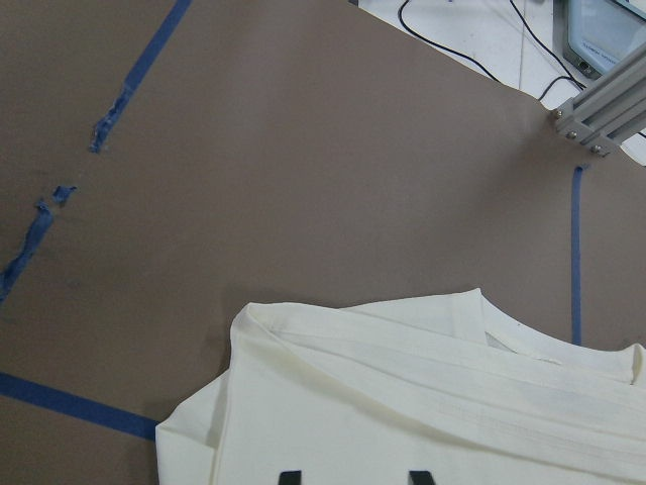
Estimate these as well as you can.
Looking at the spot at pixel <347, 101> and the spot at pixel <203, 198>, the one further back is the spot at pixel <347, 101>.
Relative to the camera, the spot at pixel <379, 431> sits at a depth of thirty centimetres.
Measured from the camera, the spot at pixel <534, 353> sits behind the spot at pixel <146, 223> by seven centimetres.
